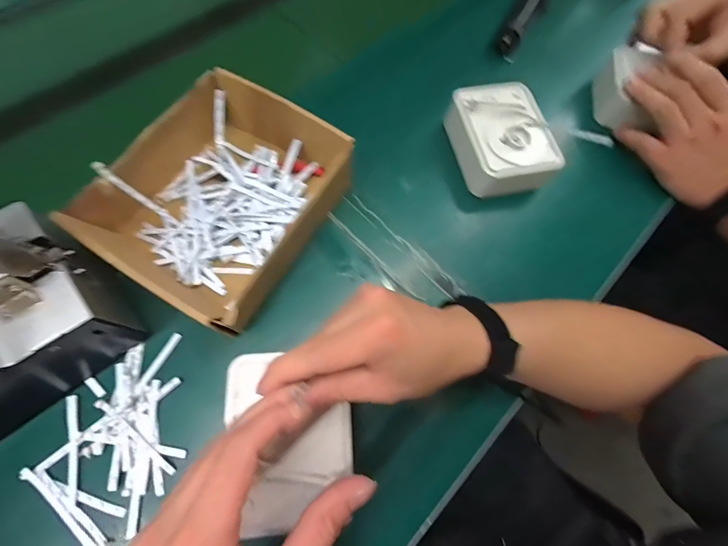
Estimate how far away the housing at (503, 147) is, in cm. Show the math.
Endpoints: (482, 84), (523, 192)
Actual span ≈ 13.7 cm
Span in the image = √((523 − 482)² + (192 − 84)²) = 116 px
Focal length ≈ 310 px
Depth = focal length × actual span ÷ span in the image = 310 × 13.7 ÷ 116 = 36.6 cm
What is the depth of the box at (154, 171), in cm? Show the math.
Endpoints: (284, 98), (146, 289)
Actual span ≈ 23.7 cm
Span in the image = √((284 − 146)² + (289 − 98)²) = 236 px
Depth = focal length × actual span ÷ span in the image = 310 × 23.7 ÷ 236 = 31.1 cm
